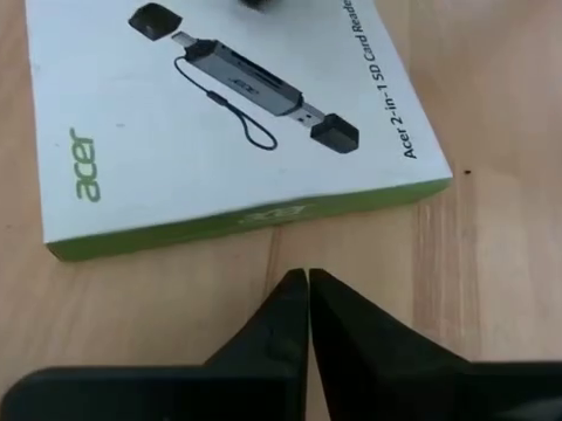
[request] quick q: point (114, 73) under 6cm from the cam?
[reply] no
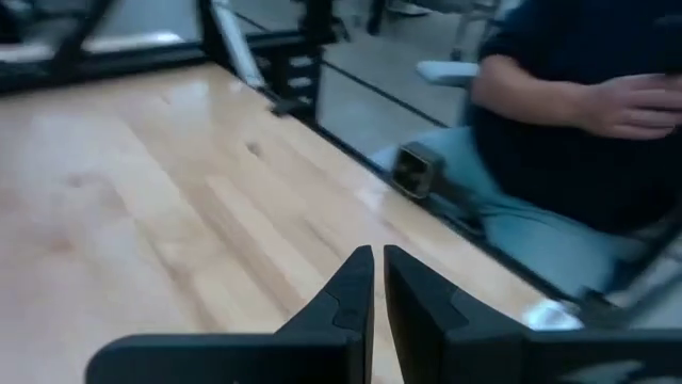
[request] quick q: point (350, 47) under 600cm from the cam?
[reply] yes
